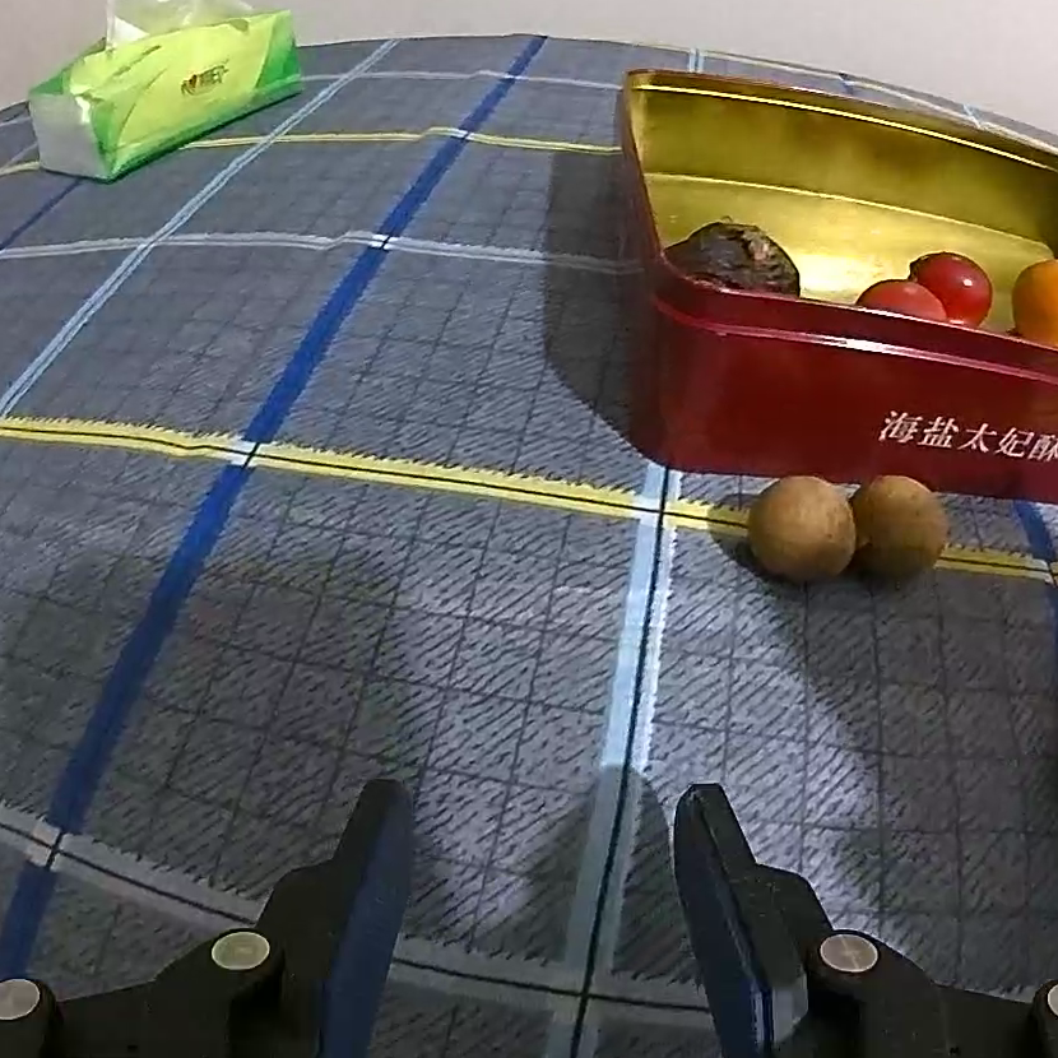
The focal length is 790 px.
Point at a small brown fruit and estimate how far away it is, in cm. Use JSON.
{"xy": [801, 525], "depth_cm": 15.6}
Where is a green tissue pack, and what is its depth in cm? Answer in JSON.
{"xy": [185, 60], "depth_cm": 29.9}
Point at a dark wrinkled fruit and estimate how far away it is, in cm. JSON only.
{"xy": [729, 255], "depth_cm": 19.3}
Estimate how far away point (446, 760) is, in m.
0.145
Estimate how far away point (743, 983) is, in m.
0.075
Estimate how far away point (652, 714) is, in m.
0.151
